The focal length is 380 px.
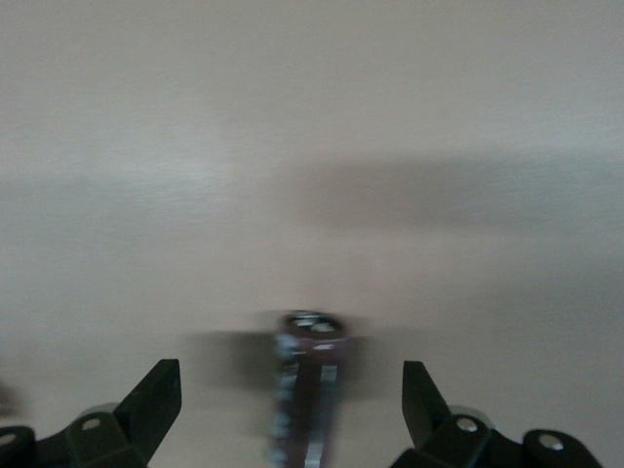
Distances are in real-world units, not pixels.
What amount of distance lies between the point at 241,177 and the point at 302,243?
0.04 meters

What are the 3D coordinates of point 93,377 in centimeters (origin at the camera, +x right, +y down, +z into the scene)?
(-10.9, 6.8, 18.3)

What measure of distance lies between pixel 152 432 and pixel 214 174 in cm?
10.2

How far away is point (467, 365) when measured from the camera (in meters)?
0.17

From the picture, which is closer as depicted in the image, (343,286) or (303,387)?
(303,387)

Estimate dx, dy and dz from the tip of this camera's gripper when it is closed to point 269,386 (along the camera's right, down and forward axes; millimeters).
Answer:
(-11, 8, 14)

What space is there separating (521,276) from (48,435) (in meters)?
0.24

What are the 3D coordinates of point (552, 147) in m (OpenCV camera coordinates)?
(0.099, -0.038, 0.156)

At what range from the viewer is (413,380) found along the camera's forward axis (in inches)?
5.25

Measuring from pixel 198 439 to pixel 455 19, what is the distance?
22.2 cm

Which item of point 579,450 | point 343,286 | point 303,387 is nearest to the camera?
point 579,450

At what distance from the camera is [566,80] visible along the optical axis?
15.2 centimetres

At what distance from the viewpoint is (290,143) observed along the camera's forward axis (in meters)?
0.16

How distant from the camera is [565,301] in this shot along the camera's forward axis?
0.542ft

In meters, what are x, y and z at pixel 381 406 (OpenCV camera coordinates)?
(0.031, 0.079, 0.177)

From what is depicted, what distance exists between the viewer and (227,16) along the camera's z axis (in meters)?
0.15

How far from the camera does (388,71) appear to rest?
15.5 cm

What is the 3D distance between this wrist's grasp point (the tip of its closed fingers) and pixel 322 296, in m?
0.04

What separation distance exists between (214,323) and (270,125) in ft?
0.31

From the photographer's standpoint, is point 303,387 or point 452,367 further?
point 452,367

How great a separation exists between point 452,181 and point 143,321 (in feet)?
0.51

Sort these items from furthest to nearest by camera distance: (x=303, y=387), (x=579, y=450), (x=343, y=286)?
(x=343, y=286) > (x=303, y=387) > (x=579, y=450)

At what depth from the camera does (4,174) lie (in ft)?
0.56

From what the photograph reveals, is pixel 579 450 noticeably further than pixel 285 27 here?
No

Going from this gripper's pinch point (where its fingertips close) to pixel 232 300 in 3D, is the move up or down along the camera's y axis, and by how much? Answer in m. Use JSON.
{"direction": "up", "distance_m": 0.034}

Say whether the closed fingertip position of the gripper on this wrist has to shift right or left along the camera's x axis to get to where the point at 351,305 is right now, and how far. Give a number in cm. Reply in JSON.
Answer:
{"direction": "right", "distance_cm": 2.7}

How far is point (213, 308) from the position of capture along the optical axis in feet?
0.57
